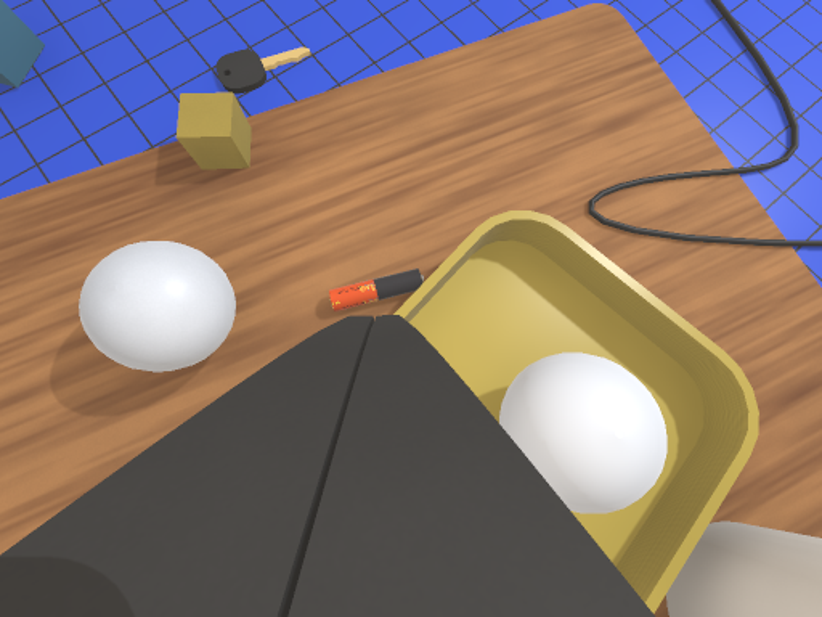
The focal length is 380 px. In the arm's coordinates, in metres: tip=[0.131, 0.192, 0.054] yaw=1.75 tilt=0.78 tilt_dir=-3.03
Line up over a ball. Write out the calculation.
Ball: at (586, 429)
Going straight down, the gripper lands at: (384, 367)
Gap right in the picture ≈ 0.065 m
Gap up in the picture ≈ -0.025 m
Picture right, in the arm's axes = (cos(yaw), sin(yaw)) = (cos(1.75), sin(1.75)) = (-0.178, 0.984)
Picture up, in the arm's axes = (-sin(yaw), cos(yaw)) = (-0.984, -0.178)
Move = gap right × picture right + gap up × picture up = 0.065 × (-0.178, 0.984) + (-0.025) × (-0.984, -0.178) = (0.013, 0.068) m
Goal = tip + move = (0.131, 0.192) + (0.013, 0.068) = (0.144, 0.260) m
Length of the move = √(0.013² + 0.068²) = 0.069 m
Lined up before moving (within 0.02 m)? 0.069 ≥ 0.02, so no
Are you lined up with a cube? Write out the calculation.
Cube: at (214, 130)
Going straight down, the gripper lands at: (384, 367)
Gap right in the picture ≈ -0.080 m
Gap up in the picture ≈ 0.108 m
Picture right, in the arm's axes = (cos(yaw), sin(yaw)) = (cos(1.75), sin(1.75)) = (-0.178, 0.984)
Picture up, in the arm's axes = (-sin(yaw), cos(yaw)) = (-0.984, -0.178)
Move = gap right × picture right + gap up × picture up = -0.080 × (-0.178, 0.984) + 0.108 × (-0.984, -0.178) = (-0.092, -0.098) m
Goal = tip + move = (0.131, 0.192) + (-0.092, -0.098) = (0.039, 0.094) m
Length of the move = √((-0.092)² + (-0.098)²) = 0.134 m
Lined up (within 0.02 m)? 0.134 ≥ 0.02, so no
